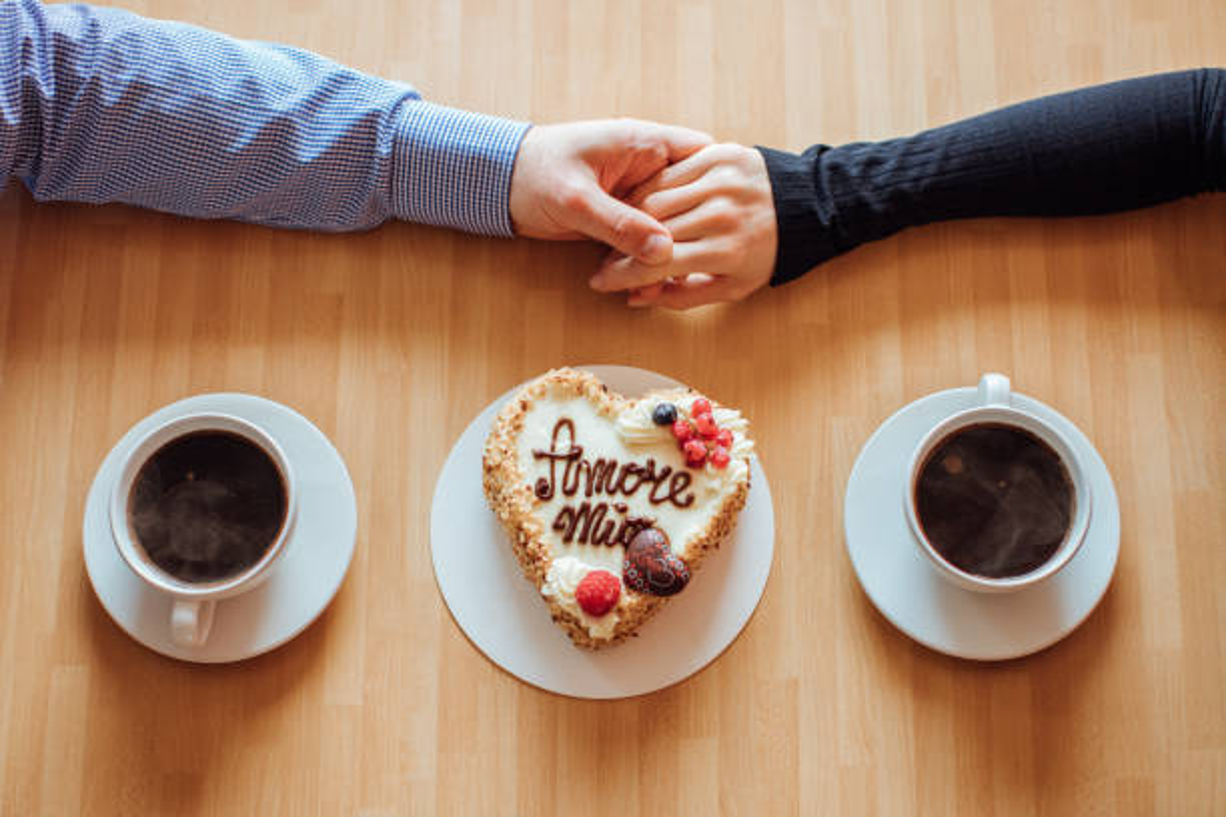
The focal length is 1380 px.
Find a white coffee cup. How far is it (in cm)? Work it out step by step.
Pixel: (163, 581)
Edge pixels: (185, 645), (209, 415)
Span in pixels = √((209 - 185)² + (645 - 415)²) = 231 px
True span ≈ 11.9 cm
Depth = focal length · true span / span in pixels = 1380 · 11.9 / 231 = 71.1 cm
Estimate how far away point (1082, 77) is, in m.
0.818
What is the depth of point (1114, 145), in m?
0.775
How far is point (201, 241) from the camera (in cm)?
79.6
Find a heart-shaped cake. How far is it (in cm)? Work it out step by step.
Pixel: (614, 495)
Edge pixels: (533, 583), (704, 397)
Span in pixels = √((704 - 533)² + (583 - 397)²) = 253 px
True span ≈ 13.3 cm
Depth = focal length · true span / span in pixels = 1380 · 13.3 / 253 = 72.5 cm
